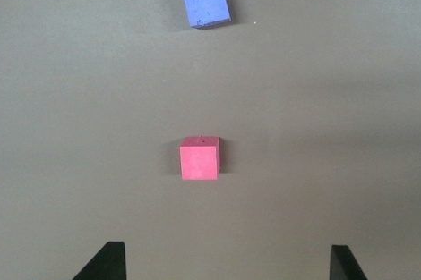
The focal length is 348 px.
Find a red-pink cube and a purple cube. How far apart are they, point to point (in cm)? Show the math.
Red-pink cube: at (199, 158), depth ≈ 57.6 cm
Purple cube: at (206, 3), depth ≈ 51.7 cm
Gap across the image ≈ 23.6 cm
Depth gap = 57.6 - 51.7 = 5.9 cm
Distance = √(gap across the image² + depth gap²) = √(23.6² + 5.9²) = 24.3 cm
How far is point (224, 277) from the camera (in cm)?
69.9
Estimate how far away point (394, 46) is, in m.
0.59
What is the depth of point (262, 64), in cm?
59.7
